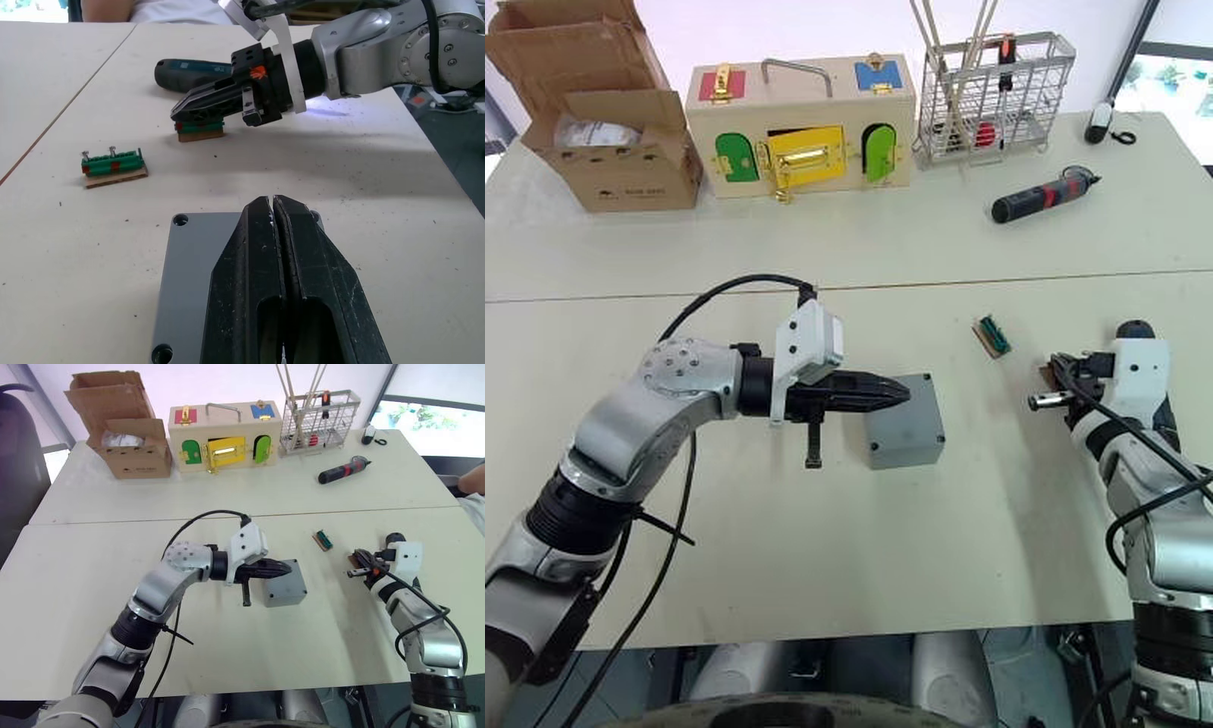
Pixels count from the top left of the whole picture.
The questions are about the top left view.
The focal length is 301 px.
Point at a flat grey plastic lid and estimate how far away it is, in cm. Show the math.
Location: (186, 284)
Opposite edges: (170, 347), (207, 213)
Size in the image = √((207 − 170)² + (347 − 213)²) = 139 px
Physical size ≈ 6.3 cm
Distance = focal length × physical size / size in the image = 301 × 6.3 / 139 = 13.6 cm
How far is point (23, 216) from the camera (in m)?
0.220
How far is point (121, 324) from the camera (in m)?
0.166
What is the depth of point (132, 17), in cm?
78.7
